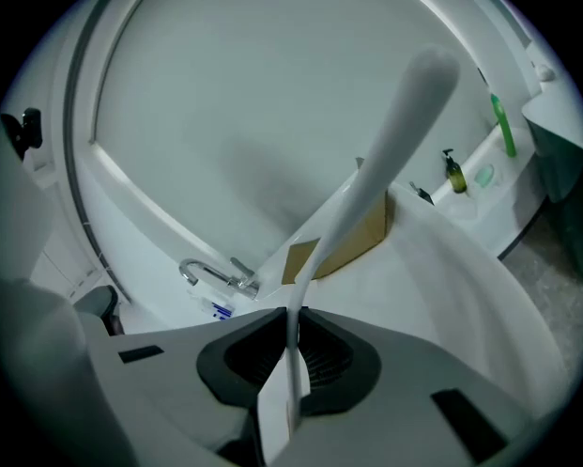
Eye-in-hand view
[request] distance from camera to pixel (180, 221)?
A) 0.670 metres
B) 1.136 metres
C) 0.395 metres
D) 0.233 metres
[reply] A) 0.670 metres
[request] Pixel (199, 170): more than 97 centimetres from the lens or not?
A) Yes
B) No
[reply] B) No
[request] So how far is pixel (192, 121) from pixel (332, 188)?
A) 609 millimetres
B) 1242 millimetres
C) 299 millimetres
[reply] A) 609 millimetres
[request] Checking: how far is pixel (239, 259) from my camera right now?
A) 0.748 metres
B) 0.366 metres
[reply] A) 0.748 metres
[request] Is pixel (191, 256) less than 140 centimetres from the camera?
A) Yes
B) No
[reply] A) Yes
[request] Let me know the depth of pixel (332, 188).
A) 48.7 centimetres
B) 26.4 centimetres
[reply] A) 48.7 centimetres
